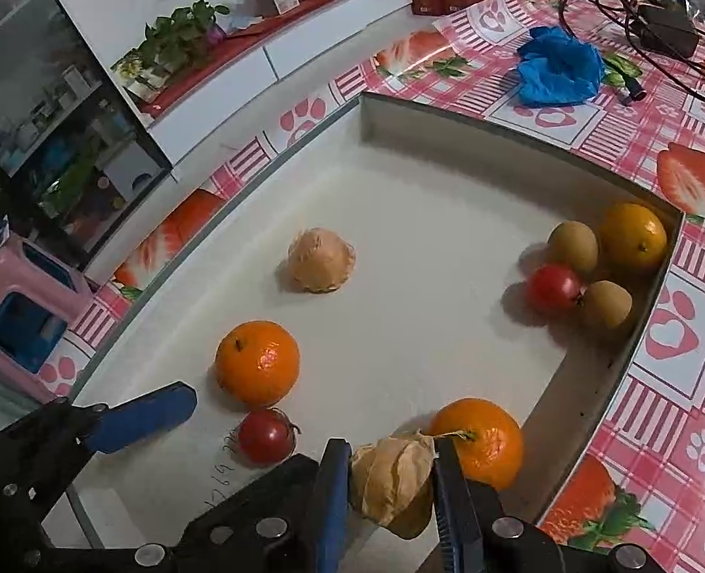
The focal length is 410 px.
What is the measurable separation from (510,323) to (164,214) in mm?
1358

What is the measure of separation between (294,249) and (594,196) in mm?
153

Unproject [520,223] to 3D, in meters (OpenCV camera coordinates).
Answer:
(0.086, -0.035, 0.198)

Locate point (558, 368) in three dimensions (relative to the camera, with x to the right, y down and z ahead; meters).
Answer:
(0.086, 0.033, 0.151)

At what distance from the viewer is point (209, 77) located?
1.285m

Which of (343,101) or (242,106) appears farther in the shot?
(242,106)

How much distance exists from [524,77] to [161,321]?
0.982 ft

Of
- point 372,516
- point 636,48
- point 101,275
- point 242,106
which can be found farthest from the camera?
point 242,106

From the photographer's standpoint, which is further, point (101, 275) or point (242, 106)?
point (242, 106)

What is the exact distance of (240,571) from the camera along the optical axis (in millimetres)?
57

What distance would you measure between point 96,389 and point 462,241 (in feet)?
0.709

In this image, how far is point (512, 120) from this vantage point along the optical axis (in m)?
0.254

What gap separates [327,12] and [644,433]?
6.107 ft

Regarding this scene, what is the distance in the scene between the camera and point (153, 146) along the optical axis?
1265 mm

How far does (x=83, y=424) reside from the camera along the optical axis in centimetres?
13.3

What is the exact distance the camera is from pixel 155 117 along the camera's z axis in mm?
1210

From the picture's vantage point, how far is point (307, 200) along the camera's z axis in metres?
0.251

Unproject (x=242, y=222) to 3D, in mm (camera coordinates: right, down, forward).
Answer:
(-64, -39, 230)

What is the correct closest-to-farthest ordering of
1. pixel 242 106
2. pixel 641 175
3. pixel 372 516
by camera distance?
pixel 372 516 → pixel 641 175 → pixel 242 106

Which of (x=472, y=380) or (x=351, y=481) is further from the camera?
(x=472, y=380)

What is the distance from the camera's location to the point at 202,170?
53.24 inches

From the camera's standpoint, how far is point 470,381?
0.159 metres

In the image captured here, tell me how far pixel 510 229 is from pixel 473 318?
5.7 cm
